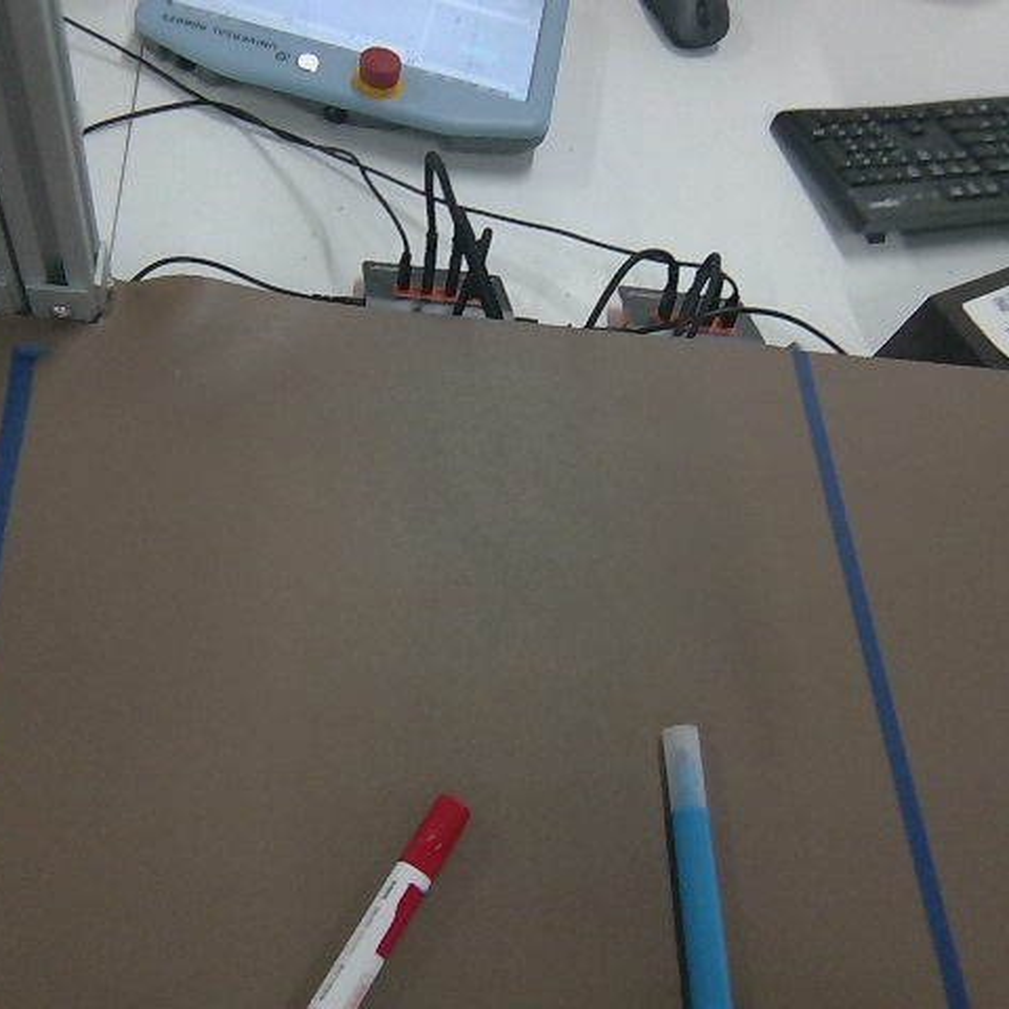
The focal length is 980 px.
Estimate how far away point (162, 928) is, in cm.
35.2
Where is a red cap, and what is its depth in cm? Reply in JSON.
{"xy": [429, 846], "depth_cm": 37.3}
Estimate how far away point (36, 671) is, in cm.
38.3
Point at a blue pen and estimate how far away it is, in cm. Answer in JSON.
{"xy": [692, 839], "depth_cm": 39.8}
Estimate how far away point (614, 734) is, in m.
0.42
